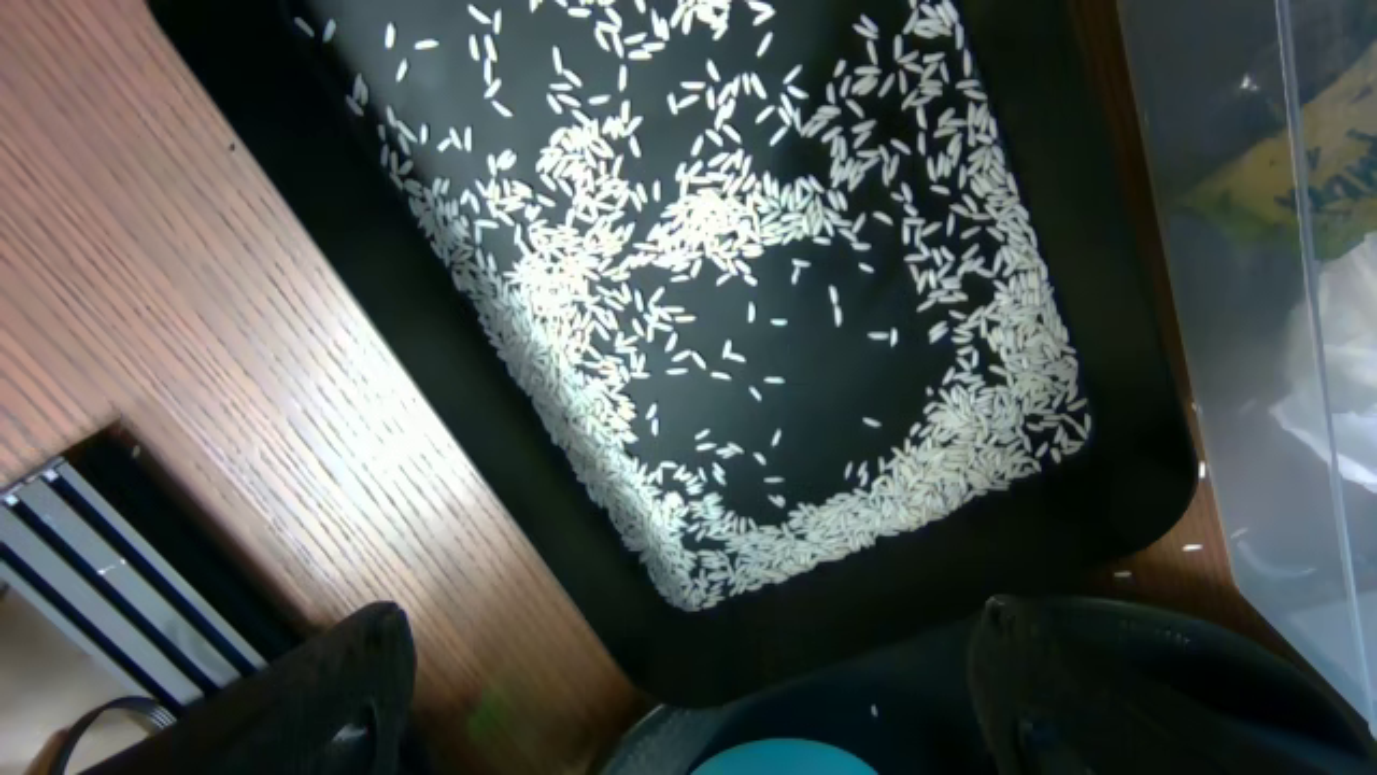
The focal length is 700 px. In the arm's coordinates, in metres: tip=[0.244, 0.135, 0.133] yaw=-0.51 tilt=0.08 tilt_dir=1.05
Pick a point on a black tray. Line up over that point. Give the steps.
Black tray: at (1087, 513)
Going straight down, the gripper lands at: (694, 335)
Offset right in the image ≈ 0.129 m
Offset up in the image ≈ -0.054 m
Image right, in the arm's axes = (cos(yaw), sin(yaw)) = (cos(-0.51), sin(-0.51)) = (0.873, -0.488)
Image up, in the arm's axes = (-sin(yaw), cos(yaw)) = (0.488, 0.873)
Move = offset right × image right + offset up × image up = 0.129 × (0.873, -0.488) + (-0.054) × (0.488, 0.873) = (0.086, -0.110) m
Target = tip + move = (0.244, 0.135) + (0.086, -0.110) = (0.330, 0.025) m
Distance to move = √(0.086² + (-0.110)²) = 0.140 m
Lined up to begin with (within 0.02 m)? 0.140 ≥ 0.02, so no
